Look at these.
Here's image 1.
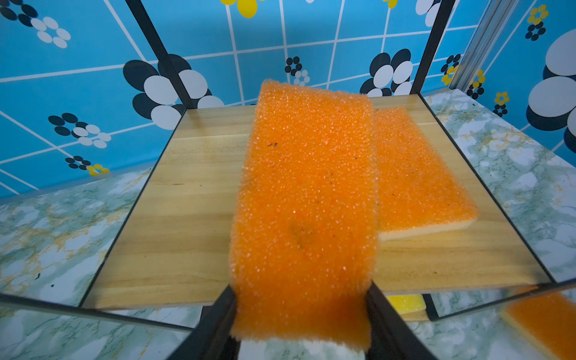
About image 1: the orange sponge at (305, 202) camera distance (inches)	4
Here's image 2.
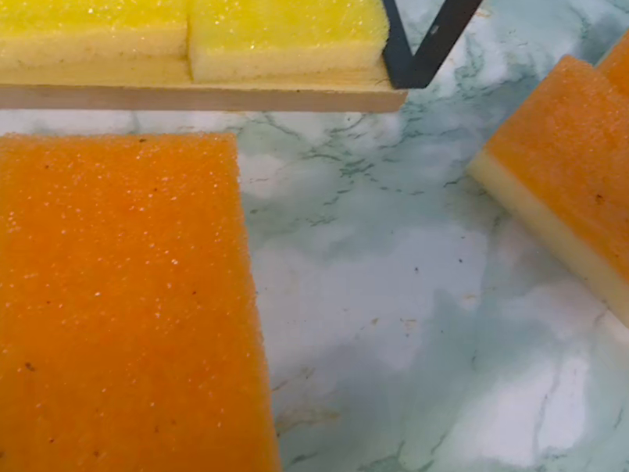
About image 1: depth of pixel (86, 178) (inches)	18
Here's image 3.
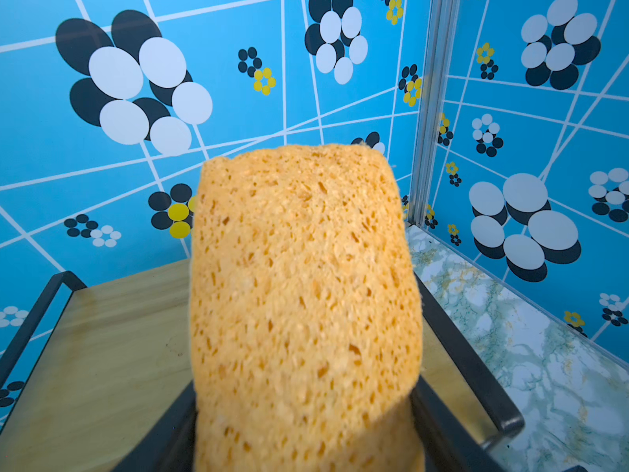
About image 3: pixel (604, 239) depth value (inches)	18
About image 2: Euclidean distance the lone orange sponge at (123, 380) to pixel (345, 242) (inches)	3
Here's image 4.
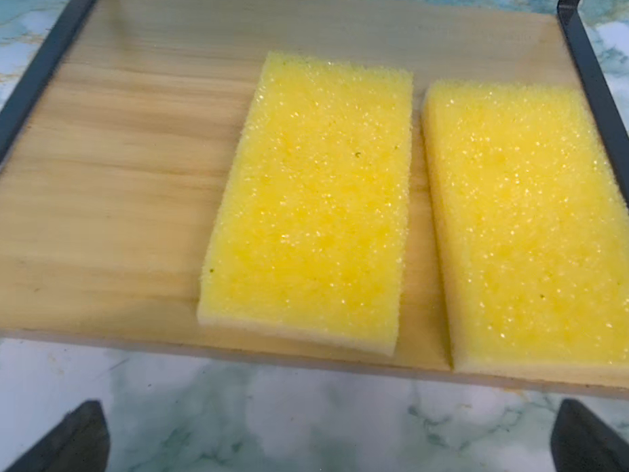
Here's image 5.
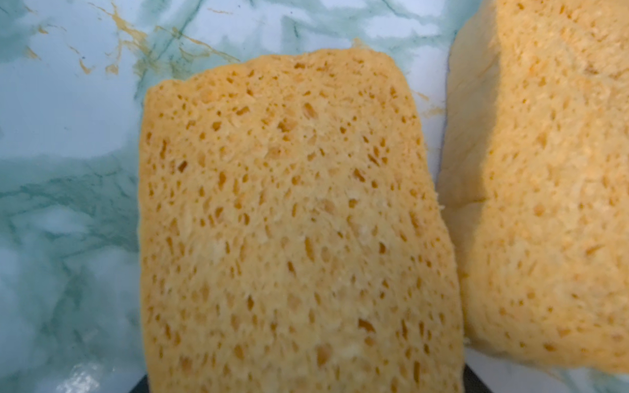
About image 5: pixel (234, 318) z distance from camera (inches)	3
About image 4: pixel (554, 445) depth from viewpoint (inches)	4
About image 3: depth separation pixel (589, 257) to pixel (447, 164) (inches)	6
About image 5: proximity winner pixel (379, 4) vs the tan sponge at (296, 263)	tan sponge at (296, 263)
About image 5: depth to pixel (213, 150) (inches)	3
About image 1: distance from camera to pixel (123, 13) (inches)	12
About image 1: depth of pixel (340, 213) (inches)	4
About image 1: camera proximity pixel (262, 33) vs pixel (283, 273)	pixel (283, 273)
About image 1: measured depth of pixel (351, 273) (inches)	3
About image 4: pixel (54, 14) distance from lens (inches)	10
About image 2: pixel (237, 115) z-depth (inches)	7
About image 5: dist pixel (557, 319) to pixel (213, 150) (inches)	3
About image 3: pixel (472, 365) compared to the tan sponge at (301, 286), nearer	tan sponge at (301, 286)
